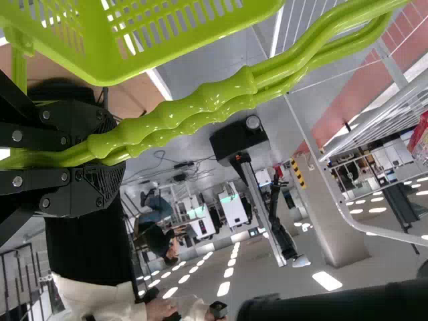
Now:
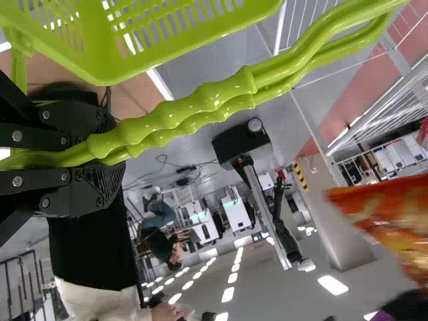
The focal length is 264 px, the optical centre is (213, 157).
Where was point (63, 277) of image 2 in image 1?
[60, 273]
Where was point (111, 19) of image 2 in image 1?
moved
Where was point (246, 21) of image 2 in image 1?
moved
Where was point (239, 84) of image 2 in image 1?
moved
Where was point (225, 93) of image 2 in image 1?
moved
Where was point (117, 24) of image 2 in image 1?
moved
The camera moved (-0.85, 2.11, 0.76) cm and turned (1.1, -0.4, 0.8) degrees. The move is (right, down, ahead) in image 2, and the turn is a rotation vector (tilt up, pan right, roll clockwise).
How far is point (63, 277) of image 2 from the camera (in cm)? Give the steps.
Match in image 1: (60, 273)
Lens distortion: small
With the camera's turn undone = (60, 273) rotated by (-1.1, 0.4, -0.8) degrees = (63, 281)
Parallax in y = 281 - 277 = 4 px, too small to triangulate
Depth ≈ 110.0 cm
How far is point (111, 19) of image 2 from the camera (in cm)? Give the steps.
Match in image 1: it moved, so can't triangulate
Depth ≈ 34.0 cm
